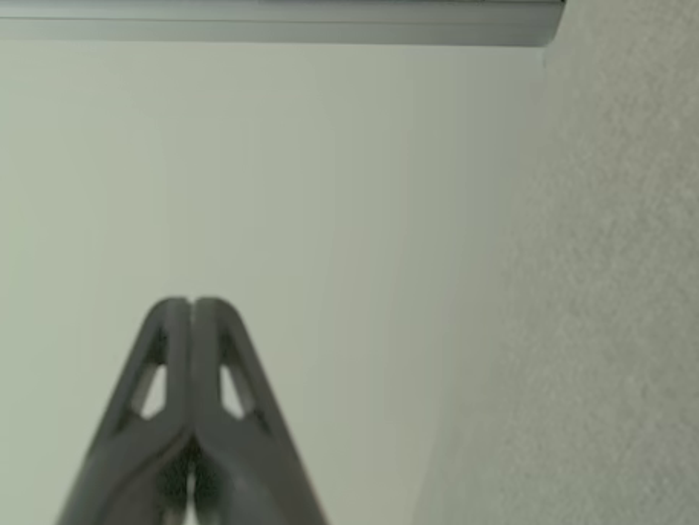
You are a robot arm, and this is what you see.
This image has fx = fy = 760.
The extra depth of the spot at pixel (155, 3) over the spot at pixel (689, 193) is 39.2 centimetres.
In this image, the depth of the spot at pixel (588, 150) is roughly 32.7 centimetres.
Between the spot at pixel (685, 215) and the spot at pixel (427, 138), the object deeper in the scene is the spot at pixel (427, 138).
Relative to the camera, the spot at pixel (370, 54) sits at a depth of 68.3 centimetres.
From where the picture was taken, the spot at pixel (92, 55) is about 65.5 centimetres away.
